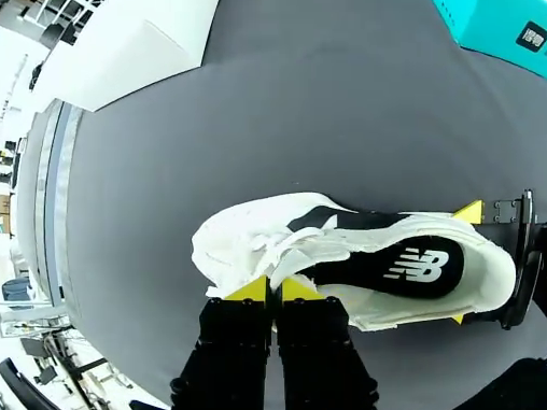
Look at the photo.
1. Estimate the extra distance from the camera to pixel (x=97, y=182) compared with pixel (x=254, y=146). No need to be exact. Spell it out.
twelve centimetres
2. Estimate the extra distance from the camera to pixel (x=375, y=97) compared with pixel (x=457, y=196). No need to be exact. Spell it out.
three centimetres
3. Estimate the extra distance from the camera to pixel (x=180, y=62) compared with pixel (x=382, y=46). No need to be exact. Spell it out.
seven centimetres
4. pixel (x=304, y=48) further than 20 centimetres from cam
yes
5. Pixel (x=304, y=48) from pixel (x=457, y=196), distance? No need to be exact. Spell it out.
twenty-six centimetres
